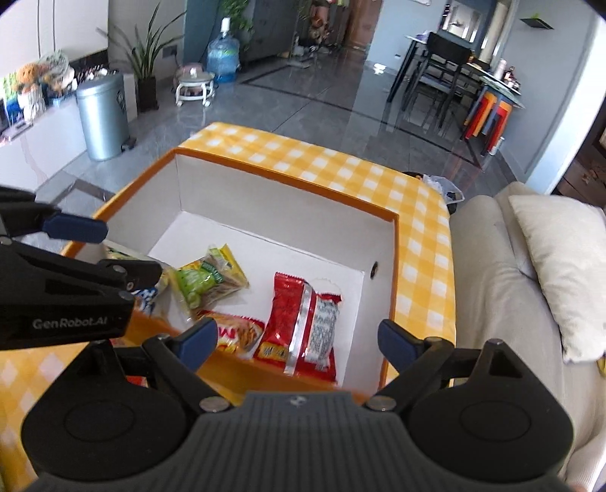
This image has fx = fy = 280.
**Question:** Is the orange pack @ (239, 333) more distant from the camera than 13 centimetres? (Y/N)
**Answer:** Y

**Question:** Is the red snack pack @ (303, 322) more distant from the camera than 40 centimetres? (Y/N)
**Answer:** N

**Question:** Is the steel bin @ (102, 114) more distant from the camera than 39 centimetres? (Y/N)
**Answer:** Y

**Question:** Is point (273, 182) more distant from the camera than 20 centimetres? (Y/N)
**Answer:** Y

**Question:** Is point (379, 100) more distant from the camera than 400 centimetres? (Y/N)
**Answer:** N

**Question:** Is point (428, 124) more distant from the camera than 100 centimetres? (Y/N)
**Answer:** Y

